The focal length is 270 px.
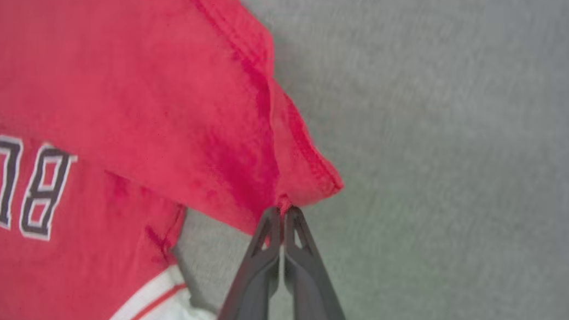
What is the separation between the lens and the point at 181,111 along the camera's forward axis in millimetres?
162

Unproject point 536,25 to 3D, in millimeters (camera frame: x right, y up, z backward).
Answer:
(156, 83, -168)

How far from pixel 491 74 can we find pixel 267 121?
13.9cm

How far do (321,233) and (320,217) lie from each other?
10 mm

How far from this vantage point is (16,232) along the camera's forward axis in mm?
176

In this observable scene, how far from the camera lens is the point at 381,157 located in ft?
0.540

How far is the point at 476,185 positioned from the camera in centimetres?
16.3

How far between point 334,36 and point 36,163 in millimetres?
213

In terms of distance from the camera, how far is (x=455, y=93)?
0.165 metres

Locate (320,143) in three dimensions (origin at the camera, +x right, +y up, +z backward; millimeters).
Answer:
(22, 10, -165)

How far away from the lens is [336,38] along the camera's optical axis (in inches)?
6.60

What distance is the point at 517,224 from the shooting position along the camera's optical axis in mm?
163

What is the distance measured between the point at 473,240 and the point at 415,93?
0.311ft

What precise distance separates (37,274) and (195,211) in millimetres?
126

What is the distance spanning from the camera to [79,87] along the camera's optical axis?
0.551ft

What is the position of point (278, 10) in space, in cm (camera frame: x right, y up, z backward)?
(-0.4, 9.3, -17.0)

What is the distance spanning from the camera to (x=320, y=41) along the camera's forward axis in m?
0.168

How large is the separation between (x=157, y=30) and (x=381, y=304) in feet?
0.717
